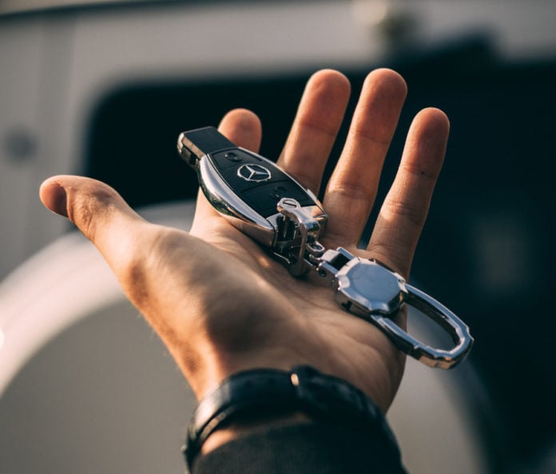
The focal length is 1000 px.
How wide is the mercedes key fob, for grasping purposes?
3.0 cm
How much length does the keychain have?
14.1 cm
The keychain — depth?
38.7 cm
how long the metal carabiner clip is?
6.4 cm
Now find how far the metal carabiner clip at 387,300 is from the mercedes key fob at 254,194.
7.6 cm
